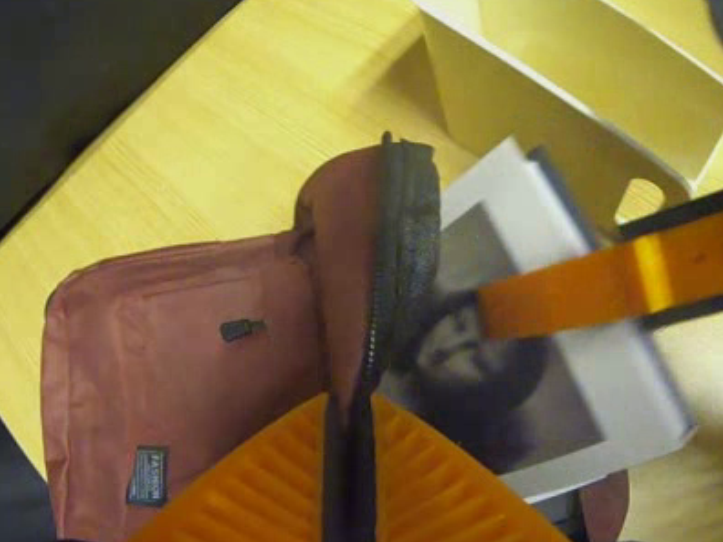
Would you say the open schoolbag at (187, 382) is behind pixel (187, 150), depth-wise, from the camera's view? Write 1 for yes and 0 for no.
0
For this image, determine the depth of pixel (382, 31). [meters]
That's 0.548 meters.
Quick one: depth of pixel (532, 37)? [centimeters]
Depth: 41.0 centimeters.
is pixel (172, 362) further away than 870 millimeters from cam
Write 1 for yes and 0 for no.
0
